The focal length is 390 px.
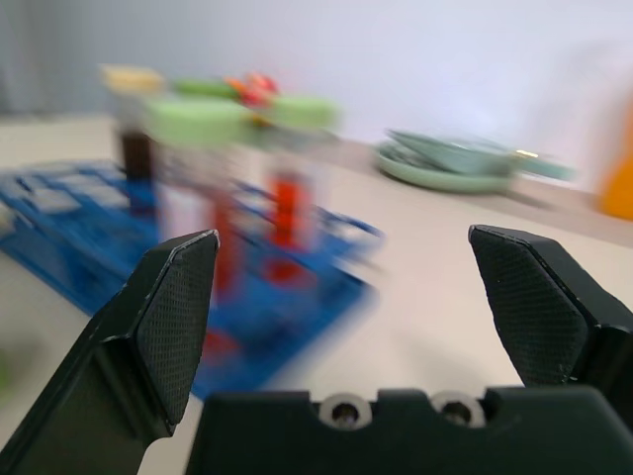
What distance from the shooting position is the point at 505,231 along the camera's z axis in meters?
0.09

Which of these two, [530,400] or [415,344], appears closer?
[530,400]

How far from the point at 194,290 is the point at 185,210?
0.233 ft

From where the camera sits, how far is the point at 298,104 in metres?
0.18

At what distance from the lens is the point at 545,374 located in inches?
2.81

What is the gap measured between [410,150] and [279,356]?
0.38m

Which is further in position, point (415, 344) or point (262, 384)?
point (415, 344)

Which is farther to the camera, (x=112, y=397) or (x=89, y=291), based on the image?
(x=89, y=291)

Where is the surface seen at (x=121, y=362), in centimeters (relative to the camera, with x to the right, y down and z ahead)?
(-3.1, 2.0, 6.2)

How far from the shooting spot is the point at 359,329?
221 mm

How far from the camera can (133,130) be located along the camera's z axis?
0.27 m

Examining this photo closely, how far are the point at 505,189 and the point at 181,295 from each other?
51.1 centimetres

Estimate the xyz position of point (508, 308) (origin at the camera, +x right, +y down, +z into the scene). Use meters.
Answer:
(0.043, 0.016, 0.085)

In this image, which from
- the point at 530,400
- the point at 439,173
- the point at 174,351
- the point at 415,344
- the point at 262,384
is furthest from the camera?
the point at 439,173

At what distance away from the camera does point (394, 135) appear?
0.53 metres

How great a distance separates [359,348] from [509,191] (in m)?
0.39

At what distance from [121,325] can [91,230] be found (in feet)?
0.59

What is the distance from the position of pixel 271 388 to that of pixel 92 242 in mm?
118

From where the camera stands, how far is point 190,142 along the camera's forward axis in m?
0.13

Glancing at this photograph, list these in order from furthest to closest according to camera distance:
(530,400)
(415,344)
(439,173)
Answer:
(439,173)
(415,344)
(530,400)

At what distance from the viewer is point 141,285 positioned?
7.1 cm

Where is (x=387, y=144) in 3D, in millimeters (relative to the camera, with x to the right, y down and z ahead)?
(105, -127, 545)

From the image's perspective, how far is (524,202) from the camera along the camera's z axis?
466 mm
